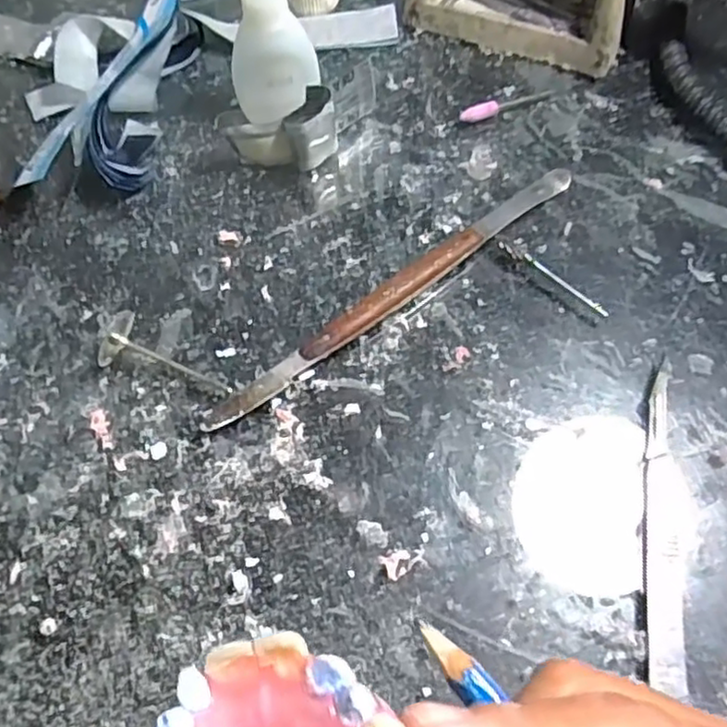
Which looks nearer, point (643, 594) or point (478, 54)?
point (643, 594)

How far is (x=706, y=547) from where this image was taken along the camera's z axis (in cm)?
21.6

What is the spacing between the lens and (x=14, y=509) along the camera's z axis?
0.745 ft

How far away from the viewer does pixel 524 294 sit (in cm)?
26.2

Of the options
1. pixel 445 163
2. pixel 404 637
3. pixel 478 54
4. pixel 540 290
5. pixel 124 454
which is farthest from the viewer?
pixel 478 54

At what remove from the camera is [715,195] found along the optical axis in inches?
11.07

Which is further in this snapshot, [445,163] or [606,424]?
[445,163]

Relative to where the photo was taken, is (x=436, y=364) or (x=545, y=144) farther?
(x=545, y=144)

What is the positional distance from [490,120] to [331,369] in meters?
0.138

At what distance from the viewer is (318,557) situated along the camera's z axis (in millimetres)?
220

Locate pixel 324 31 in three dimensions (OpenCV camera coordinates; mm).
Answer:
(-19, -159, 328)

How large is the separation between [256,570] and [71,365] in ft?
0.339

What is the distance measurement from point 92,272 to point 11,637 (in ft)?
0.440

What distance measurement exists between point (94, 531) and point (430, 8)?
0.270 meters

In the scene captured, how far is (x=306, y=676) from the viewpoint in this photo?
0.132 meters

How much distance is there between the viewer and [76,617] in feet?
0.698

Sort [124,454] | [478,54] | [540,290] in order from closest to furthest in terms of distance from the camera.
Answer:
[124,454], [540,290], [478,54]

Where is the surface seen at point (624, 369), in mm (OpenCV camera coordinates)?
(93, 2, 246)

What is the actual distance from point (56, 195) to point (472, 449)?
0.200 m

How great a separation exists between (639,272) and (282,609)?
0.593 feet

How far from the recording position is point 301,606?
0.214 metres

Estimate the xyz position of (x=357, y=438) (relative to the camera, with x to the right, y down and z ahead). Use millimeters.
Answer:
(-2, 26, 237)

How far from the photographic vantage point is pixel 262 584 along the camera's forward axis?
0.216 meters
